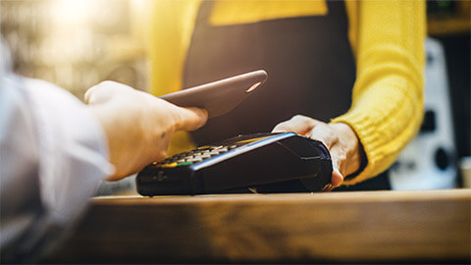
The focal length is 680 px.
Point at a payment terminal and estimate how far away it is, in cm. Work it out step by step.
Position in the image: (242, 166)
Edge pixels: (136, 178), (329, 158)
Apparent span = sqrt((329 - 136)^2 + (178 - 158)^2) = 194 px
True span: about 16.5 cm
Depth = focal length * true span / apparent span = 680 * 16.5 / 194 = 57.8 cm
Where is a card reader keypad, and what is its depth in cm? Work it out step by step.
Position in the image: (194, 156)
Edge pixels: (152, 166), (242, 144)
Apparent span = sqrt((242 - 152)^2 + (166 - 144)^2) = 93 px
True span: about 7.9 cm
Depth = focal length * true span / apparent span = 680 * 7.9 / 93 = 57.8 cm
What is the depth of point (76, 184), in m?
0.437
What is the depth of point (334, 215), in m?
0.452
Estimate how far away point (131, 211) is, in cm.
48.5
